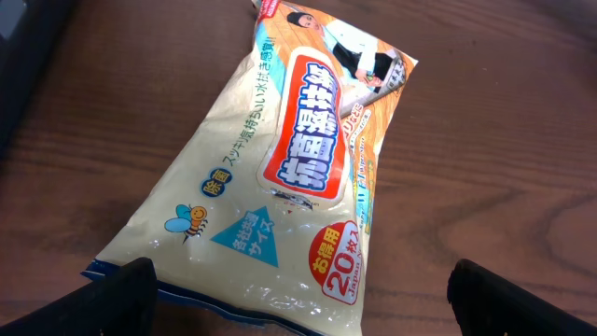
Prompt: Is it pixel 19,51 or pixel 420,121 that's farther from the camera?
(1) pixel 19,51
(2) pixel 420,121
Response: (2) pixel 420,121

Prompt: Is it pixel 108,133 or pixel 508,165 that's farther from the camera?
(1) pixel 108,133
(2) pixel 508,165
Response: (2) pixel 508,165

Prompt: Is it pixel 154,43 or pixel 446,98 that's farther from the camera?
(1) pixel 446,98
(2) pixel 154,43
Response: (1) pixel 446,98

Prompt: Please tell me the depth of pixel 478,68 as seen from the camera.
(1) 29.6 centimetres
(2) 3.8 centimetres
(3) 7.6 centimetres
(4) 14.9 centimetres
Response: (1) 29.6 centimetres

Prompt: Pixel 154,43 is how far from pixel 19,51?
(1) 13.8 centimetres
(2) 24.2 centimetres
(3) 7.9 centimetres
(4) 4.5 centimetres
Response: (3) 7.9 centimetres

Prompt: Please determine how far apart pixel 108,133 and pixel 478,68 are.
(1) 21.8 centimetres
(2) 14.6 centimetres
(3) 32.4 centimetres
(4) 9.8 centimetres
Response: (3) 32.4 centimetres

